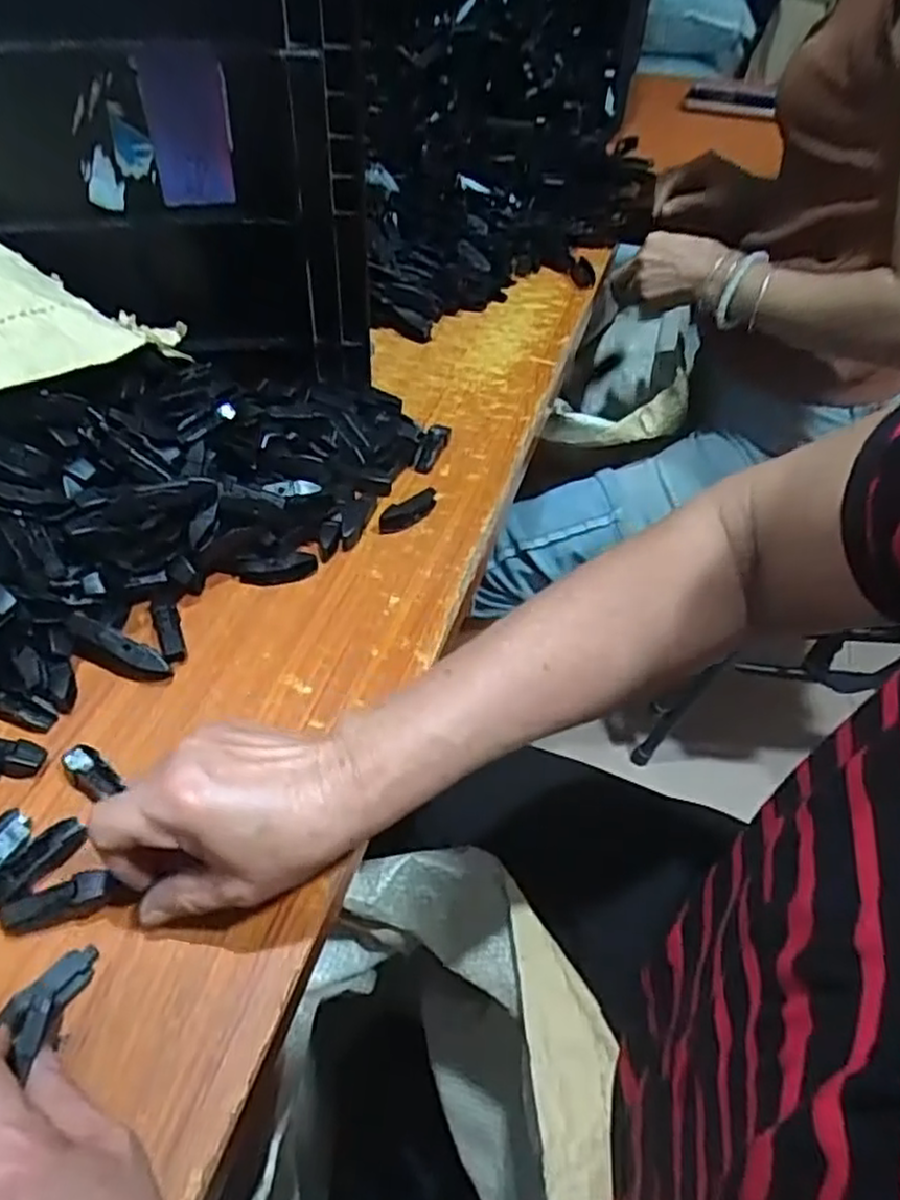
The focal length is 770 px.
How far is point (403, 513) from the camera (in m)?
0.56
